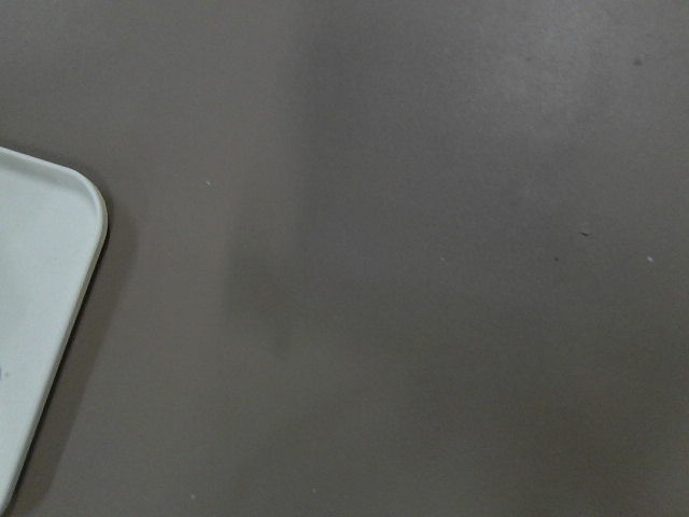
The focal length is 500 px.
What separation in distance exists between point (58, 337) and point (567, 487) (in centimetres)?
28.9

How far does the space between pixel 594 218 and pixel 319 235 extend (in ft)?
0.47

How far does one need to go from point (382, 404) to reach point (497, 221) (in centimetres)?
11.3

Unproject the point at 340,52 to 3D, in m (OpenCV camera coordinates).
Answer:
(-0.003, -0.118, 0.286)

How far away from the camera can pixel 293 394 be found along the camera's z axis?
269mm

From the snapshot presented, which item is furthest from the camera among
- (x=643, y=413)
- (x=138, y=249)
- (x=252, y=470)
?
(x=138, y=249)

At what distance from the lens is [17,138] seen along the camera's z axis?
0.32 m

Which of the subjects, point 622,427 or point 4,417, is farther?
point 4,417

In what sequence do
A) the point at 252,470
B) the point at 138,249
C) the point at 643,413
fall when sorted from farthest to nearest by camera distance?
the point at 138,249
the point at 252,470
the point at 643,413

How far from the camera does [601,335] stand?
247 millimetres

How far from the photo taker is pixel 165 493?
27.6 cm

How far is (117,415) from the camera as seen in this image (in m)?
0.28

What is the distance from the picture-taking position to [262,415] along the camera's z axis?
0.27 metres

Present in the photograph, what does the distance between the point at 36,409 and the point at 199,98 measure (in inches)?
8.18

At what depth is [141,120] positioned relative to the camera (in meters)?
0.30

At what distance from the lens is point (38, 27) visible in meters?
0.32

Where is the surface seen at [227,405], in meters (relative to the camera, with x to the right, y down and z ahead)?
(-0.065, 0.082, 0.275)

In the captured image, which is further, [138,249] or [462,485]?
[138,249]

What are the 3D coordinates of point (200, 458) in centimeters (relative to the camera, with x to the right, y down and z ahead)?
(-8.0, 11.1, 27.4)

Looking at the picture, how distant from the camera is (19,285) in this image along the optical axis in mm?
302

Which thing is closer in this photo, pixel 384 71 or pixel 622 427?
pixel 622 427

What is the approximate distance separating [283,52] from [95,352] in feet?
0.68

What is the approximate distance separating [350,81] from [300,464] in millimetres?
213
